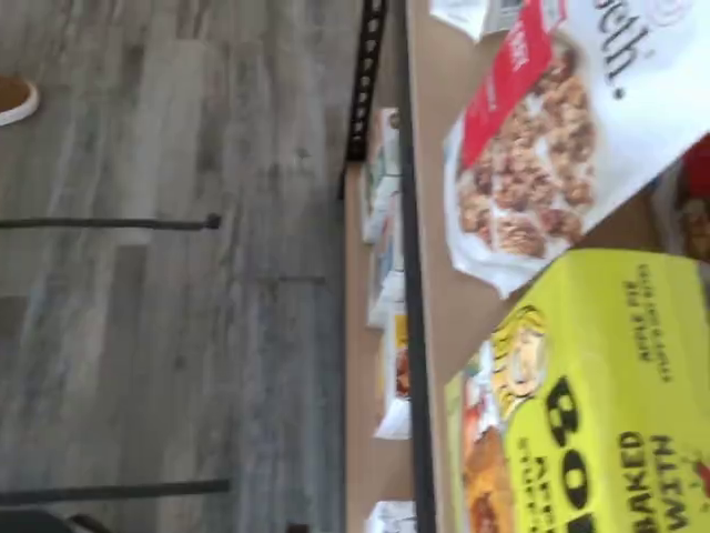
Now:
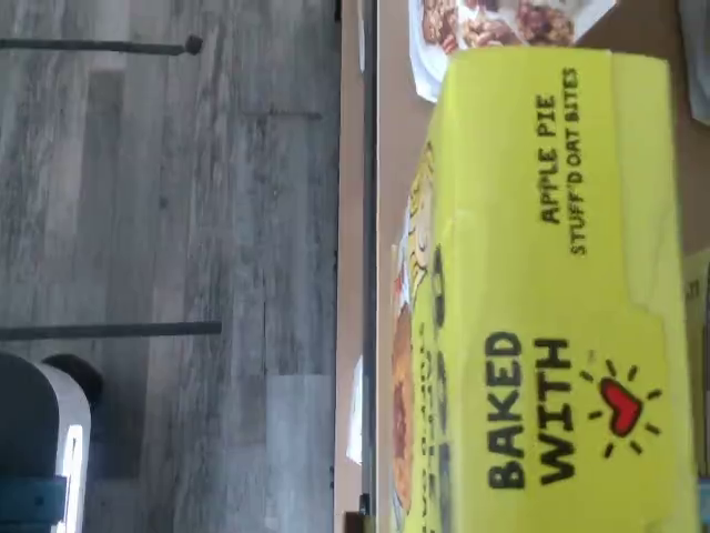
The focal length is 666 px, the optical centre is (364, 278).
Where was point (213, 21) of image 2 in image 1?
[231, 201]
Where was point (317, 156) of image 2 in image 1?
[324, 316]
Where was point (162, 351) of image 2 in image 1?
[171, 511]
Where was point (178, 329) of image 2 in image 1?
[186, 488]
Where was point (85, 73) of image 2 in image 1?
[112, 247]
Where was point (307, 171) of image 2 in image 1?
[315, 331]
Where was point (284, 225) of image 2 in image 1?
[293, 382]
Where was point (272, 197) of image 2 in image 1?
[282, 355]
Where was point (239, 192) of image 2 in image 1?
[251, 351]
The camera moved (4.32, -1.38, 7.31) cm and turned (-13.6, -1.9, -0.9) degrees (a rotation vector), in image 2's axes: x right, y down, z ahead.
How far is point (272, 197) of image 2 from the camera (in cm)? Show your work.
Match in image 1: (282, 355)
Lens distortion: small
Without the rotation = (282, 355) rotated by (13.6, 1.9, 0.9) degrees = (304, 195)
Disparity in x = 304 - 272 = 32 px
Pixels from centre = 304 - 364 = -60 px
Depth = (focal length * move right - pixels from centre * move ahead) / disparity = (666 * 4.32 - (-60) * 7.31) / 32 = (2877.12 - (-438.6)) / 32 = 3315.72 / 32 = 103.6 cm
